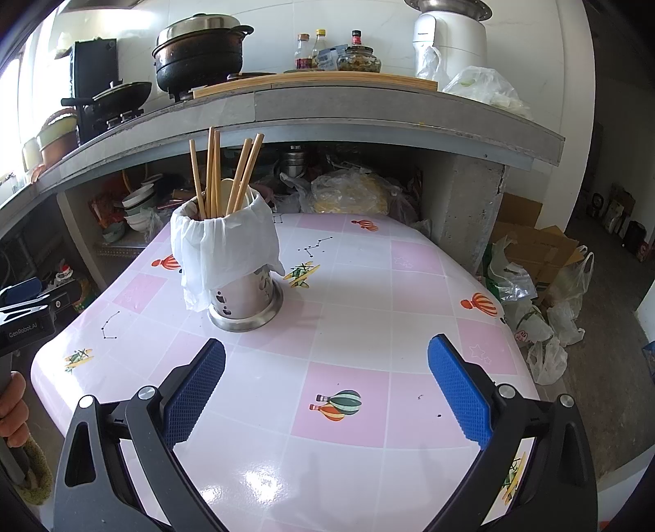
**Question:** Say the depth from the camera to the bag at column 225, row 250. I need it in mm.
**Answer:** 237 millimeters

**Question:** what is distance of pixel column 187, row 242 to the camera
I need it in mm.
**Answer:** 228 millimeters

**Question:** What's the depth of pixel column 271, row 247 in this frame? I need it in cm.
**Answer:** 28.6 centimeters

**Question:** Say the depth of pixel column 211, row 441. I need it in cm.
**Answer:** 20.4 centimeters

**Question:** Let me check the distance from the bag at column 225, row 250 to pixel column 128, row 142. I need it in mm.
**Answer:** 475 millimeters

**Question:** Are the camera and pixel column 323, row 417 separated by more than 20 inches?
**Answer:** no

